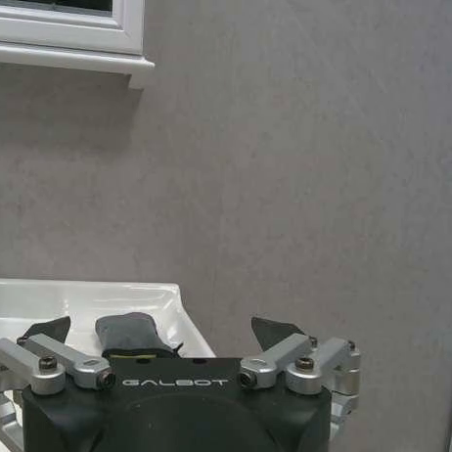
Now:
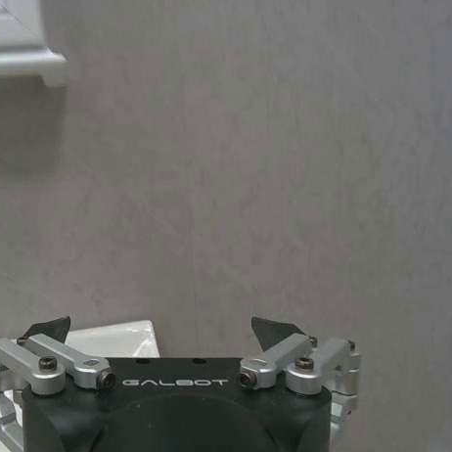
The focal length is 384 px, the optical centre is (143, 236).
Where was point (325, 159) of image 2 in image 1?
[333, 177]
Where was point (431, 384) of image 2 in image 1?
[407, 388]
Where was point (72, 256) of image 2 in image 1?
[124, 221]
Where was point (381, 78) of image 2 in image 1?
[383, 121]
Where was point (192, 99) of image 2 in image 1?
[235, 114]
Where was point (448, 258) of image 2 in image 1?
[428, 277]
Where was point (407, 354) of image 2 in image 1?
[387, 357]
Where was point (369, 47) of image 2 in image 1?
[376, 96]
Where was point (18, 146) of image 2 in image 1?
[99, 128]
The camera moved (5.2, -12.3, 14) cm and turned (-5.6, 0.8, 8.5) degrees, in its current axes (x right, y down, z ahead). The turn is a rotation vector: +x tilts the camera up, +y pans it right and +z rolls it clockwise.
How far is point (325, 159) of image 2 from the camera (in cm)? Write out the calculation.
In image 1: (333, 177)
Lens distortion: small
Corrected for the turn = (333, 177) rotated by (5.6, -0.8, -8.5) degrees = (317, 111)
Shift in y = 111 - 159 = -48 px
Pixels from centre = 111 - 236 = -125 px
Depth = (focal length · move down - pixels from centre · move ahead) / shift = (384 · (-12.3) - (-125) · 14) / (-48) = (-4723.2 - (-1750)) / (-48) = -2973.2 / (-48) = 61.9 cm
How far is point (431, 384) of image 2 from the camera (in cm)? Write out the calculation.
In image 1: (407, 388)
Lens distortion: too large to triangulate
Depth by eye ≈ 74.5 cm
